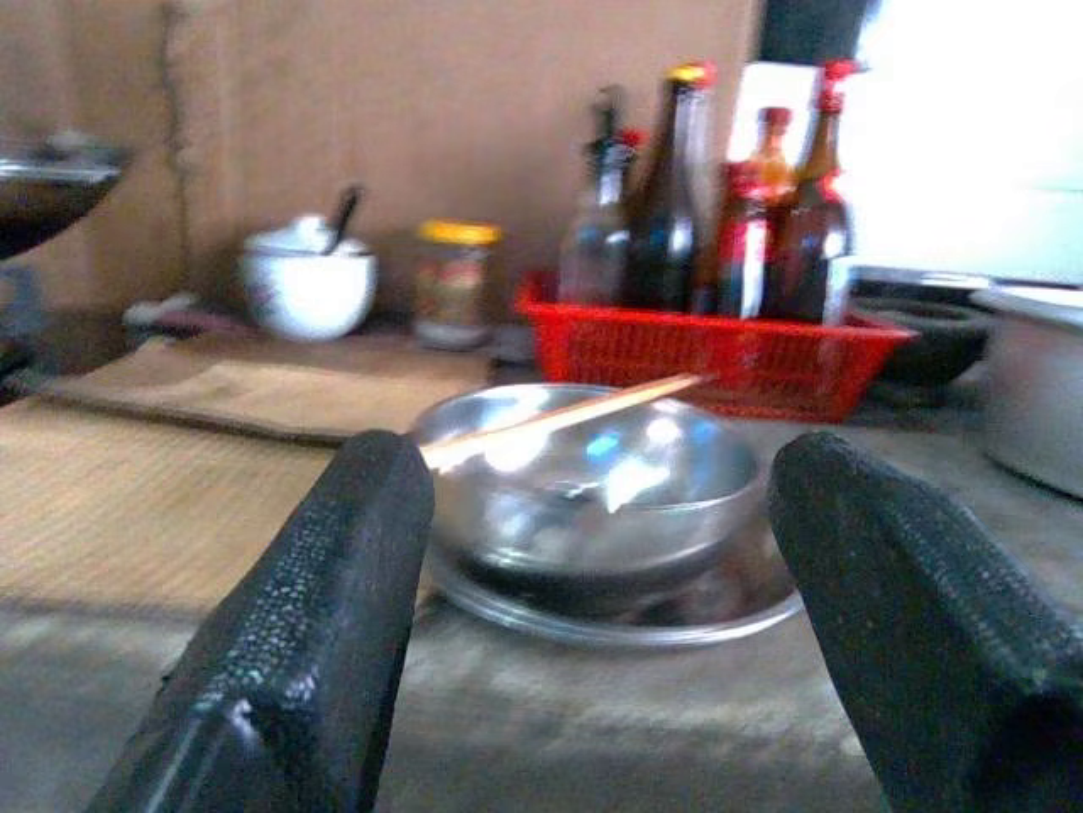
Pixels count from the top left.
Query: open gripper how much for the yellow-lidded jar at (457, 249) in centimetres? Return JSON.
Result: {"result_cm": 6.3}
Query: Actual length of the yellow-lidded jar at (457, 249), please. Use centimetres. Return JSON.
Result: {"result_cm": 11.7}
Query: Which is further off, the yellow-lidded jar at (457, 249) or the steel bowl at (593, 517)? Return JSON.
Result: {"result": "yellow-lidded jar"}
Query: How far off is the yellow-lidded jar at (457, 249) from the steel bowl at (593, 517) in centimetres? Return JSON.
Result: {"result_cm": 45.1}
